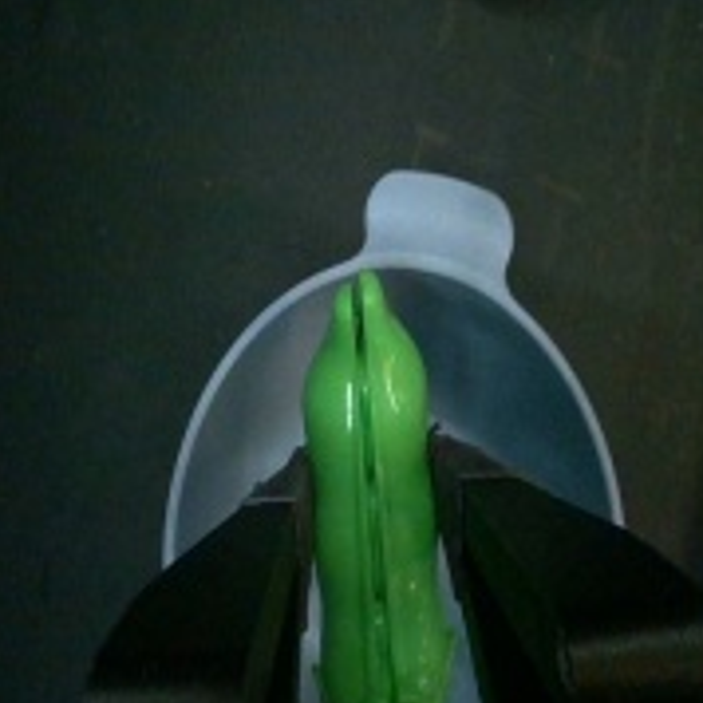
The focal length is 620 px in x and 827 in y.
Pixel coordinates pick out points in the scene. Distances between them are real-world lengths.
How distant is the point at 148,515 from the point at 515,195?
0.510 ft

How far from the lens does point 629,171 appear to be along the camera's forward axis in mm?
219

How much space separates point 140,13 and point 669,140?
19.8 centimetres

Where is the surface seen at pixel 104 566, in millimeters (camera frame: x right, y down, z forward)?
(-87, 57, 217)

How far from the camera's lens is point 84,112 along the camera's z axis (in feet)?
0.767

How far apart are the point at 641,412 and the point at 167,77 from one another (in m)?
0.194

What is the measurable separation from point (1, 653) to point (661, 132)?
0.894ft

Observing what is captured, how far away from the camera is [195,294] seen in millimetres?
225

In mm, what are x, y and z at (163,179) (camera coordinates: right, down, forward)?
(-69, -47, 229)

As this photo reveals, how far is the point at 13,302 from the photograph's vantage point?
0.748 ft

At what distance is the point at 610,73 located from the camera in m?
0.222

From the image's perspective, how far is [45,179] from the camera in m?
0.232

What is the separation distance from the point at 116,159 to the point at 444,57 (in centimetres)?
12.4

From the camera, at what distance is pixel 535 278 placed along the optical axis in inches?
8.57

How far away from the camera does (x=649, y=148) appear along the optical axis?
219 millimetres

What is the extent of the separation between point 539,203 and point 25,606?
21.2cm

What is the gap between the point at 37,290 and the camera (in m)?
0.228

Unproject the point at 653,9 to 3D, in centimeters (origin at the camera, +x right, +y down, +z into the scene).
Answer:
(10.9, -9.3, 22.3)
